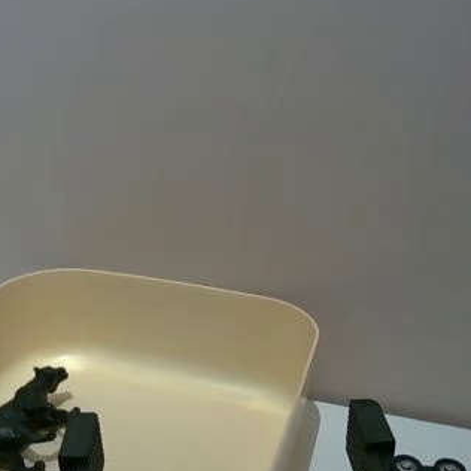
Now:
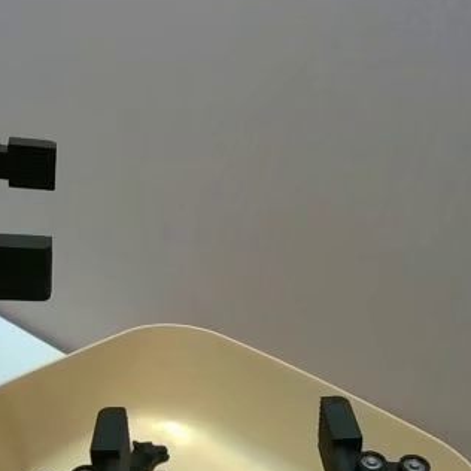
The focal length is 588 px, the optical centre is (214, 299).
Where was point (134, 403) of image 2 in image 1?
[28, 345]
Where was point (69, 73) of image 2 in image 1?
out of view
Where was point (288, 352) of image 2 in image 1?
[146, 266]
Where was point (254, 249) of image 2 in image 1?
[96, 187]
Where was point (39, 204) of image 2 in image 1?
out of view
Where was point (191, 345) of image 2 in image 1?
[65, 282]
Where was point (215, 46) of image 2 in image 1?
[19, 23]
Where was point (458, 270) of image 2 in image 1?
[251, 161]
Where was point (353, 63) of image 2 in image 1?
[133, 15]
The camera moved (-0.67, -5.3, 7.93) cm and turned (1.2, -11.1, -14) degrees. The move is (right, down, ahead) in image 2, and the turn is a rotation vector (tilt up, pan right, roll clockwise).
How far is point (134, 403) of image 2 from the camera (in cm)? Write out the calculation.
Same point in image 1: (28, 345)
Lens distortion: small
Corrected for the turn = (28, 345) rotated by (-1.2, 11.1, 14) degrees = (140, 324)
Shift in y = 324 - 403 = -79 px
Pixels from centre = 324 - 299 = 25 px
Depth = (focal length * move down - pixels from centre * move ahead) / shift = (588 * (-5.3) - 25 * 7.93) / (-79) = (-3116.4 - 198.25) / (-79) = -3314.65 / (-79) = 42.0 cm
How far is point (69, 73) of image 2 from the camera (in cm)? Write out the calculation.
Same point in image 1: out of view, so can't triangulate
Depth ~ 40.6 cm
